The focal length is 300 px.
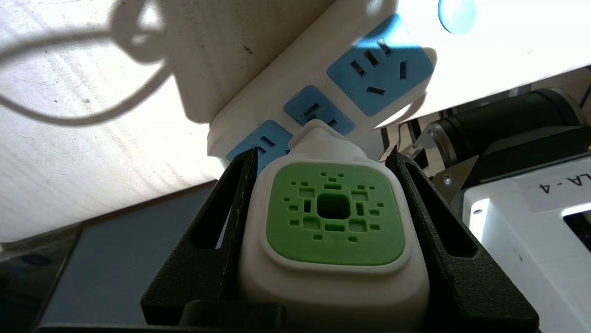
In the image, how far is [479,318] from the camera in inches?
2.39

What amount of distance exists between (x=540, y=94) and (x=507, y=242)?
230mm

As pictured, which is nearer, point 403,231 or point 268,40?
point 403,231

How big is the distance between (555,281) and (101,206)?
39.1 cm

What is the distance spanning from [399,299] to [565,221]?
0.346 m

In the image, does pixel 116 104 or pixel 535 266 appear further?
pixel 535 266

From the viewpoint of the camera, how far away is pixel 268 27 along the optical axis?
0.142 m

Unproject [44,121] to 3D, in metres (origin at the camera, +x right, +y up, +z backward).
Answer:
(-0.143, 0.028, -0.169)

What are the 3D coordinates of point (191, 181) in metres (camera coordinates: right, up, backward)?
(-0.077, -0.008, -0.220)

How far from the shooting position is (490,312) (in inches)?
2.42

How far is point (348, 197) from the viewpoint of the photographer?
82mm

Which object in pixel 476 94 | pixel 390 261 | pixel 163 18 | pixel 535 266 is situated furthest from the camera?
pixel 535 266

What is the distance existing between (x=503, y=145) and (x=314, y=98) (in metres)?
0.344

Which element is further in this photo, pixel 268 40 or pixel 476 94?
pixel 476 94

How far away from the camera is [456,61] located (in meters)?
0.173

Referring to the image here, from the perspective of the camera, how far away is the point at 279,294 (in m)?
0.067

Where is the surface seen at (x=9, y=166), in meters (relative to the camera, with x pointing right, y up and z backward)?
(-0.184, 0.003, -0.190)

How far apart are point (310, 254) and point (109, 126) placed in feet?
0.532

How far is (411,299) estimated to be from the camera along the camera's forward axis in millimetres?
67

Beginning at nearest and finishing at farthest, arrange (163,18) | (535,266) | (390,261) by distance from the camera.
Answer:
(390,261) → (163,18) → (535,266)

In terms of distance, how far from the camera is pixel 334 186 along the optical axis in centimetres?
8.5

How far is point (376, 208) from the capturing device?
8.0 cm

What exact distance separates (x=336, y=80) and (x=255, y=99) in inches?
1.58
